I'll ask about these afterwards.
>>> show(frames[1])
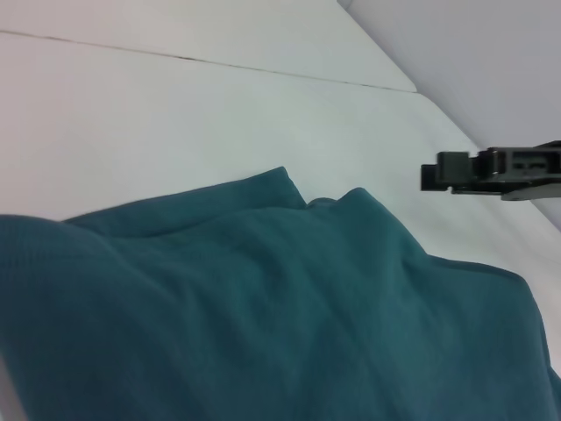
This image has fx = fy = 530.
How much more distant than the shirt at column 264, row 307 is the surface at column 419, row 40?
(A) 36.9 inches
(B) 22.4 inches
B
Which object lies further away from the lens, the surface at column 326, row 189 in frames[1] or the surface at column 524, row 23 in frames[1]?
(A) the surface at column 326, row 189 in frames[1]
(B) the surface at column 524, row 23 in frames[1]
B
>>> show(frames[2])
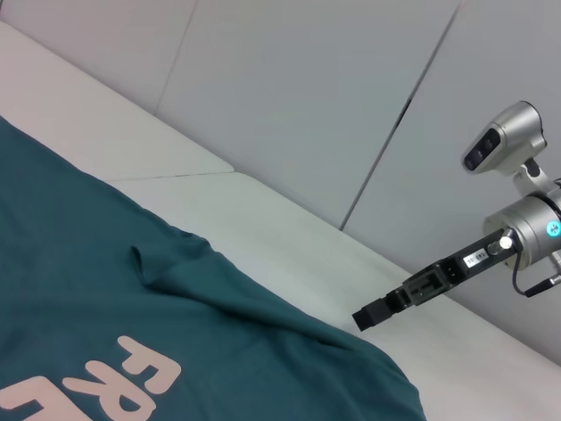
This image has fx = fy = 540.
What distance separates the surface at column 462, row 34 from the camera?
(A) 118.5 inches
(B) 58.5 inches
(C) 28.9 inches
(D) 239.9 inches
C
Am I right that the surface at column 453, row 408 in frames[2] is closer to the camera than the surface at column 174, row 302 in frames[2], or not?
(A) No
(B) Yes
A
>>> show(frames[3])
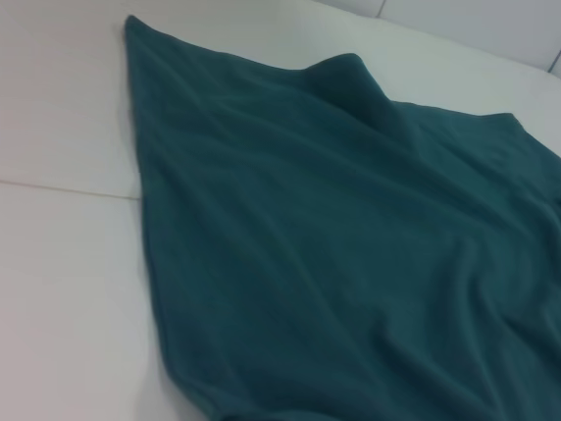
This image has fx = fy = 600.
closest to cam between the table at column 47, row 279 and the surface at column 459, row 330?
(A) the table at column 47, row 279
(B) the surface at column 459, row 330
A
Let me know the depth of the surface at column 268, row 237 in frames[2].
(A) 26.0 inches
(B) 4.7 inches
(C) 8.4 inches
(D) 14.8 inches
A
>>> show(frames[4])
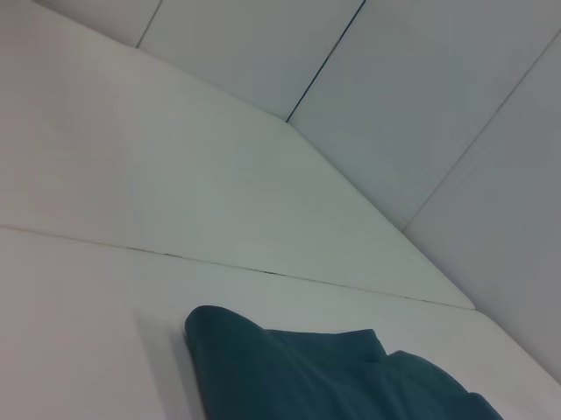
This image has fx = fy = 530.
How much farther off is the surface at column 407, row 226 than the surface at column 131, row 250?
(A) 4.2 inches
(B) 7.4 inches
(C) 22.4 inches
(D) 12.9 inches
C
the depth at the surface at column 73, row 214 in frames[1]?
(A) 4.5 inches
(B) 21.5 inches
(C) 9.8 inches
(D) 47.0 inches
C
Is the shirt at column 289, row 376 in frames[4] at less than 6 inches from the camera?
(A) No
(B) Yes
A
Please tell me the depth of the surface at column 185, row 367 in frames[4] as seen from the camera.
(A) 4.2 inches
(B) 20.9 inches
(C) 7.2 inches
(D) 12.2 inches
D
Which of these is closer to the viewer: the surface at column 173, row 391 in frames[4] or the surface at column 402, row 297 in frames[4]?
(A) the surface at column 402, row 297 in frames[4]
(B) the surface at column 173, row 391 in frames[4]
B
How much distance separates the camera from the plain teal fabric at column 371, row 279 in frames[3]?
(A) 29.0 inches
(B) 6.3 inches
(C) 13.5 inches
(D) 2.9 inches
C
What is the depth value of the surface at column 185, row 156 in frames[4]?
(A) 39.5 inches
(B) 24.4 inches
B
